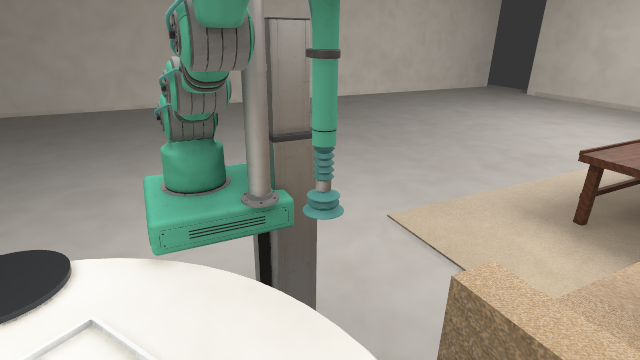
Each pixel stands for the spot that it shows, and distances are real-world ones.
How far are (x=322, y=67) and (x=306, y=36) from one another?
64.8cm

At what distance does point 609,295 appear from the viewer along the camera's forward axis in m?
0.995

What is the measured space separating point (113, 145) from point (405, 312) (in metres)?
3.795

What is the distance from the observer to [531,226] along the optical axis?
97.16 inches

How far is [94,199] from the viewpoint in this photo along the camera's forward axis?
9.230 ft

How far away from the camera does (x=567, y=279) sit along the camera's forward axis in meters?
1.933

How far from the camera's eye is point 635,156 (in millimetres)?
2335

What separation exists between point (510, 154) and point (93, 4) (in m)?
6.045

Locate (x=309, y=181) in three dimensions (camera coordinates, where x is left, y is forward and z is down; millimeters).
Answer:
(27, 960, 4)

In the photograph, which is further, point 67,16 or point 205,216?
point 67,16

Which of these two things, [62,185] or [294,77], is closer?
[294,77]

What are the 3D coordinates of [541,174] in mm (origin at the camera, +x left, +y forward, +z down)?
(-2076, 3447, -52)

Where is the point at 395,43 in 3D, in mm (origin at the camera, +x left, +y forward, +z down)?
(-1614, 7861, -2918)

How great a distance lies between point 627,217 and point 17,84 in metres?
7.306

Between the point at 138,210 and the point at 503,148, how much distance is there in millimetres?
3812

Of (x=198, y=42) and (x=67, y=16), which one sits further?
(x=67, y=16)

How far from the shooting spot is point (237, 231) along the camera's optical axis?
836 millimetres

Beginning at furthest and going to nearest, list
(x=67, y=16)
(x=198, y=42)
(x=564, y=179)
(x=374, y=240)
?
(x=67, y=16) > (x=564, y=179) > (x=374, y=240) > (x=198, y=42)

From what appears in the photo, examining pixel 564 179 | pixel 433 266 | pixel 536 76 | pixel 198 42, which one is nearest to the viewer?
pixel 198 42

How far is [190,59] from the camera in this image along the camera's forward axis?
496mm

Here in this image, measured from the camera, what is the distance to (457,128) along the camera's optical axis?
5.116 meters

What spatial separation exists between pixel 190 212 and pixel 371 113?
5.461m

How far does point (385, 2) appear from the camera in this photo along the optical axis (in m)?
7.438
